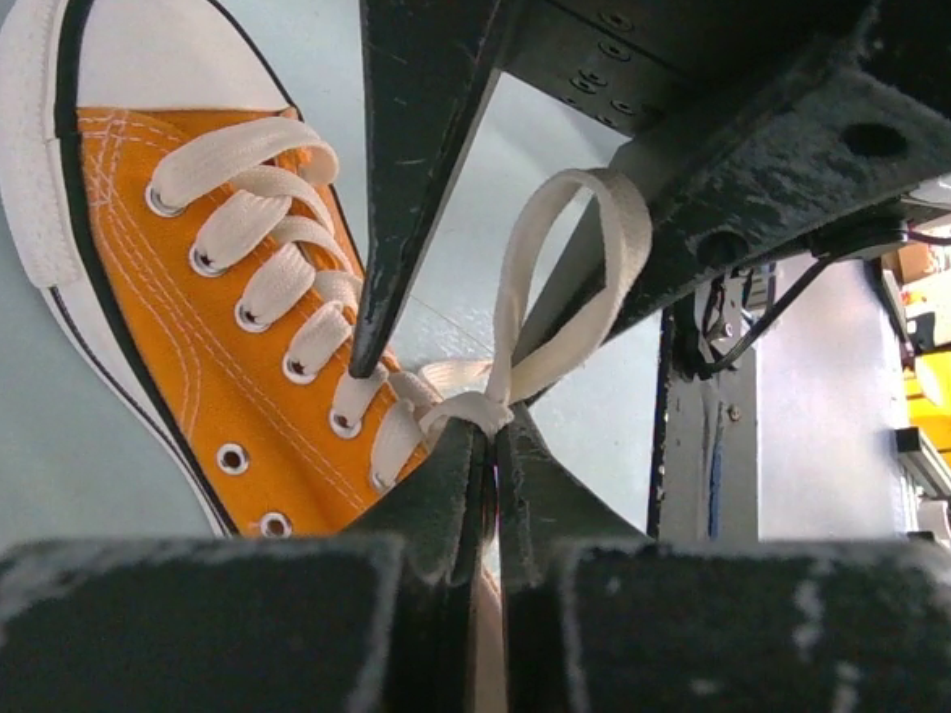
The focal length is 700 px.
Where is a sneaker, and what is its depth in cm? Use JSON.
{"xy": [167, 169], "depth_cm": 16.0}
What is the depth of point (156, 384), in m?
0.166
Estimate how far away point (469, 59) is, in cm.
9.7
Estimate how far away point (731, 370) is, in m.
0.482
